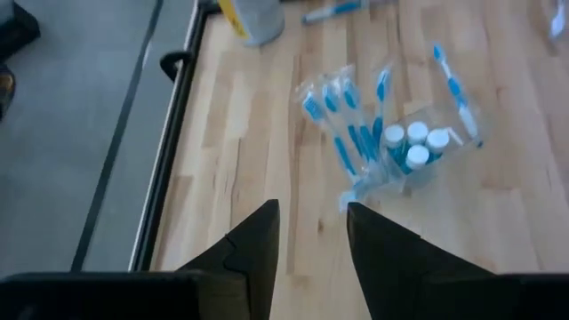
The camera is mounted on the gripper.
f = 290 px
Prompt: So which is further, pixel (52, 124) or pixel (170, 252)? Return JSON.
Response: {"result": "pixel (52, 124)"}

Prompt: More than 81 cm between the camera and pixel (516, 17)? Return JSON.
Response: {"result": false}

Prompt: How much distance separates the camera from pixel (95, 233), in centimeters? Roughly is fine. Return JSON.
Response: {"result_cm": 162}

